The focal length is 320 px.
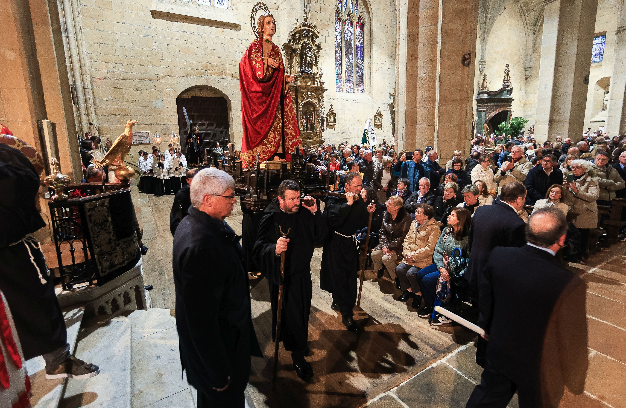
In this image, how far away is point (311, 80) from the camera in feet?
51.9

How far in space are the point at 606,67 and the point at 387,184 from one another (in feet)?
74.9

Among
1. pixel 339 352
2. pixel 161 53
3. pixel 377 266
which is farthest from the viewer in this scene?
pixel 161 53

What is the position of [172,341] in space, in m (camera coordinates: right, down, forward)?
(-1.43, 1.40, 3.41)

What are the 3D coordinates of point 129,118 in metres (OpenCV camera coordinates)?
(-7.29, -3.43, 13.36)

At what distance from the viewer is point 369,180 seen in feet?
27.4

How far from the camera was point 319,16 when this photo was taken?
16864 mm

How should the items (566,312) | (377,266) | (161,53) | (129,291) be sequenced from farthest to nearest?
(161,53), (377,266), (129,291), (566,312)

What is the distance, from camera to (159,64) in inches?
541

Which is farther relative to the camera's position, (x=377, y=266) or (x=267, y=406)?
(x=377, y=266)

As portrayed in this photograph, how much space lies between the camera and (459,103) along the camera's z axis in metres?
7.65

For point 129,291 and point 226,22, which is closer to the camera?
point 129,291

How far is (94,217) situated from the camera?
373cm

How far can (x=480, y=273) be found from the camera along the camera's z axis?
2954 millimetres

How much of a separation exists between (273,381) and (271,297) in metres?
0.85

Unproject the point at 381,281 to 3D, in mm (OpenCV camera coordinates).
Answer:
(1105, 1231, 5068)

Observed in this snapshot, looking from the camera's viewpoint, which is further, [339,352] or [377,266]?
[377,266]

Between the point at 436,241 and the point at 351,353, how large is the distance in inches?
71.1

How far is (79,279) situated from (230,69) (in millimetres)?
13459

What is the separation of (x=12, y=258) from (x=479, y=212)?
380 cm

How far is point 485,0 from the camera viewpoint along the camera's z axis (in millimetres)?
21325

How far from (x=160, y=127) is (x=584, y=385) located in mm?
15204

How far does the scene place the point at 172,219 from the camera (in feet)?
13.5
